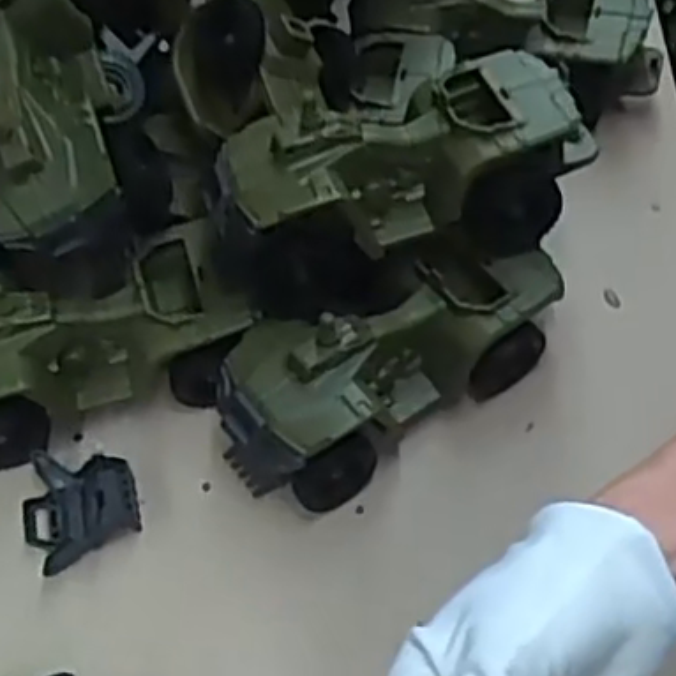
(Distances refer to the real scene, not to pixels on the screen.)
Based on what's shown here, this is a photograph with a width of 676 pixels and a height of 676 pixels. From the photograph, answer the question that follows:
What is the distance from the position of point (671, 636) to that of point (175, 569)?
27.6cm

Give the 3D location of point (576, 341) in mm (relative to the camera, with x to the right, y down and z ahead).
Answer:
(133, 2, 613)

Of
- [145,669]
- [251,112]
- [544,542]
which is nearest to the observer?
[544,542]

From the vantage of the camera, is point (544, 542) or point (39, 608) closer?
point (544, 542)

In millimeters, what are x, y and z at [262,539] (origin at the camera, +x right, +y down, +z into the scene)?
(-38, 101, 558)

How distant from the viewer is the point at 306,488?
0.55 metres

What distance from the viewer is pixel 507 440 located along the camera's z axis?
58.2 cm

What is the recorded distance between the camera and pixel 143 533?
56.2 cm

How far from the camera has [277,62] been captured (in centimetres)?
58.3

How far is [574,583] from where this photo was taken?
339 mm

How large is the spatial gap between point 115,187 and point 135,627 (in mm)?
211

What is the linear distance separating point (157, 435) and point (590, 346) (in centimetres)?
24.2

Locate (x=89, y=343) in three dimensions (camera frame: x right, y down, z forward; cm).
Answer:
(-12.8, 0.3, 57.6)

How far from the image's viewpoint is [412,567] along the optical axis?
549 mm

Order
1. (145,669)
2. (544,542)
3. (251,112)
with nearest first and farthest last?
(544,542), (145,669), (251,112)

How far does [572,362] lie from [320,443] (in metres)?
0.17

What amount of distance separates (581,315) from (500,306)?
0.289 feet

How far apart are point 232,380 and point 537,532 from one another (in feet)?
0.70

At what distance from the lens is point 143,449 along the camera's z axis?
1.936ft

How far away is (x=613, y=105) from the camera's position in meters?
0.70

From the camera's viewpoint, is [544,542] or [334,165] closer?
[544,542]

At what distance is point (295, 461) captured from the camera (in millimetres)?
520

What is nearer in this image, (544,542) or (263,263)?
(544,542)
